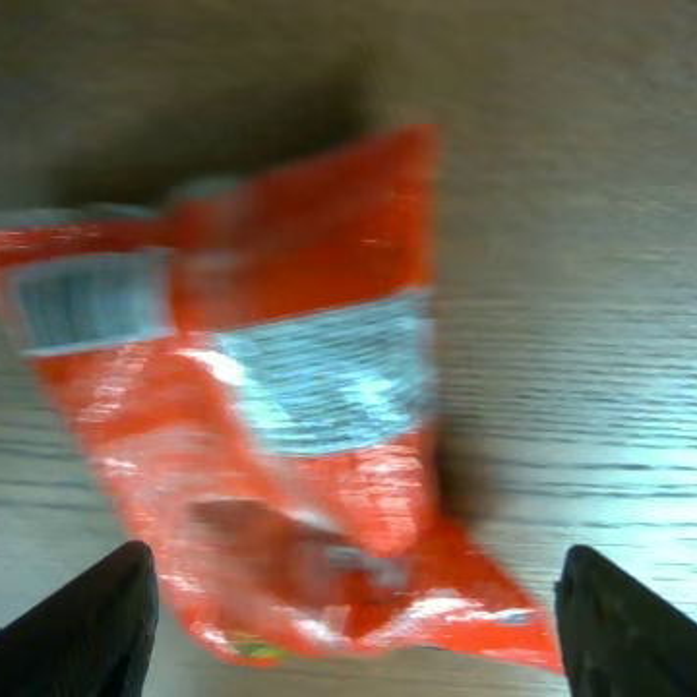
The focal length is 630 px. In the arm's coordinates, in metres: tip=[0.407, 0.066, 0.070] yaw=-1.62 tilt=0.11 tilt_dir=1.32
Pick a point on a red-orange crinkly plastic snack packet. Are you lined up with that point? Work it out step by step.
Red-orange crinkly plastic snack packet: at (215, 320)
Spot straight below the gripper: (377, 434)
Offset right in the picture ≈ -0.031 m
Offset up in the picture ≈ 0.025 m
Picture right, in the arm's axes = (cos(yaw), sin(yaw)) = (cos(-1.62), sin(-1.62)) = (-0.049, -0.999)
Picture up, in the arm's axes = (-sin(yaw), cos(yaw)) = (0.999, -0.049)
Move = offset right * picture right + offset up * picture up = -0.031 * (-0.049, -0.999) + 0.025 * (0.999, -0.049) = (0.026, 0.030) m
Target = tip + move = (0.407, 0.066) + (0.026, 0.030) = (0.433, 0.096) m
Length of the move = sqrt(0.026^2 + 0.030^2) = 0.040 m
Lined up (within 0.02 m)? 0.040 >= 0.02, so no
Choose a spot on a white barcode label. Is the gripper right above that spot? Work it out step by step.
White barcode label: at (91, 297)
Spot straight below the gripper: (377, 434)
Offset right in the picture ≈ -0.059 m
Offset up in the picture ≈ 0.028 m
Picture right, in the arm's axes = (cos(yaw), sin(yaw)) = (cos(-1.62), sin(-1.62)) = (-0.049, -0.999)
Picture up, in the arm's axes = (-sin(yaw), cos(yaw)) = (0.999, -0.049)
Move = offset right * picture right + offset up * picture up = -0.059 * (-0.049, -0.999) + 0.028 * (0.999, -0.049) = (0.031, 0.058) m
Target = tip + move = (0.407, 0.066) + (0.031, 0.058) = (0.438, 0.124) m
Length of the move = sqrt(0.031^2 + 0.058^2) = 0.066 m
Lined up (within 0.02 m)? 0.066 >= 0.02, so no
